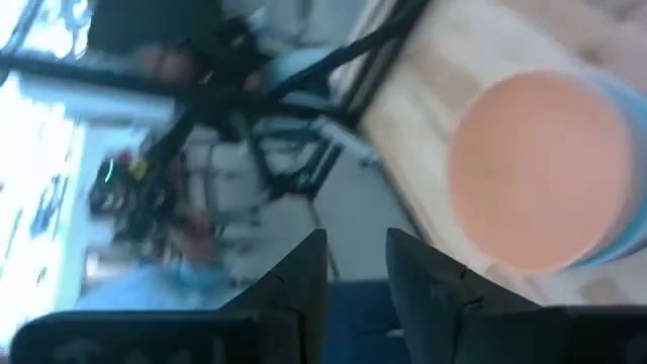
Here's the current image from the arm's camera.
I want the one farther from the camera, the spot at [450, 232] or the spot at [233, 104]. Answer: the spot at [233, 104]
depth of the spot at [273, 86]
(Unit: mm) A rough figure will do. Answer: 620 millimetres
The spot at [125, 74] and the spot at [366, 110]: which one is nearer to the camera? Answer: the spot at [125, 74]
